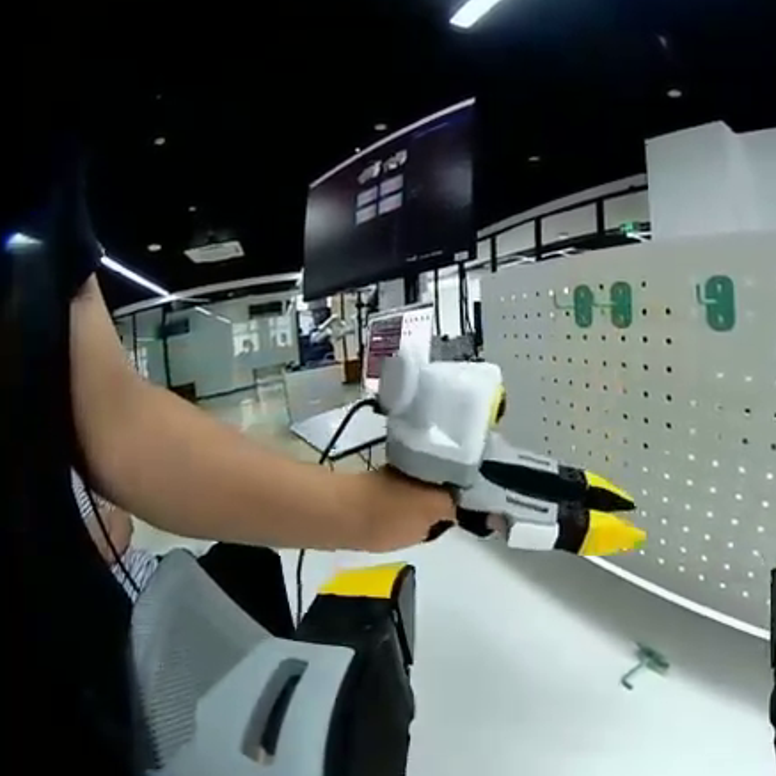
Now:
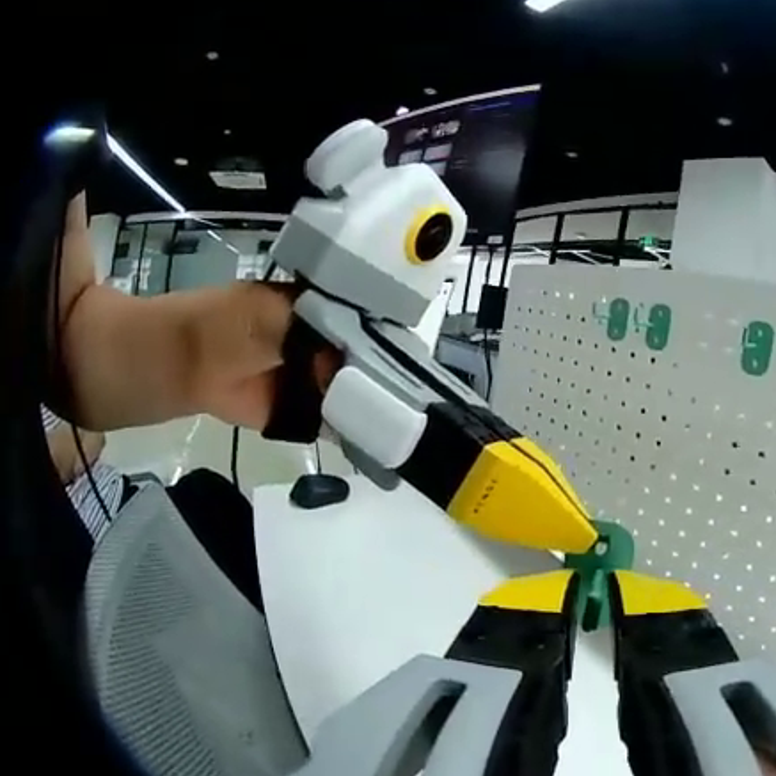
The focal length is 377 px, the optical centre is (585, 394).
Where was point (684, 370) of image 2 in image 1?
[654, 341]
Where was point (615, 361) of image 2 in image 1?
[588, 348]
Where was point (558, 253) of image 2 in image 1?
[543, 257]
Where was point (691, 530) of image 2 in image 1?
[696, 501]
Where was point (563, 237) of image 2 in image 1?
[545, 240]
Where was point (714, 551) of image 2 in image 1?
[723, 519]
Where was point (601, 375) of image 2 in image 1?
[578, 365]
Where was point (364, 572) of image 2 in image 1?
hidden
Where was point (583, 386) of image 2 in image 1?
[565, 379]
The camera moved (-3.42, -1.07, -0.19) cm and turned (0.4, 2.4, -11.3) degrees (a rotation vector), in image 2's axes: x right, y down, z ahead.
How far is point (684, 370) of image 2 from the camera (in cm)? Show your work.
In image 1: (654, 341)
Lens distortion: small
With the camera's turn undone = (654, 341) rotated by (-0.4, -2.4, 11.3) degrees = (647, 357)
Disparity in x = 647 - 684 = -37 px
Pixels from centre = 647 - 585 = 62 px
Depth = (focal length * move right - pixels from centre * move ahead) / disparity = (377 * (-3.42) - 62 * (-0.19)) / (-37) = (-1289.34 - (-11.78)) / (-37) = -1277.56 / (-37) = 34.5 cm
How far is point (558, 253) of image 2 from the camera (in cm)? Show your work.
In image 1: (543, 257)
Lens distortion: too large to triangulate
Depth by eye ~ 456.6 cm
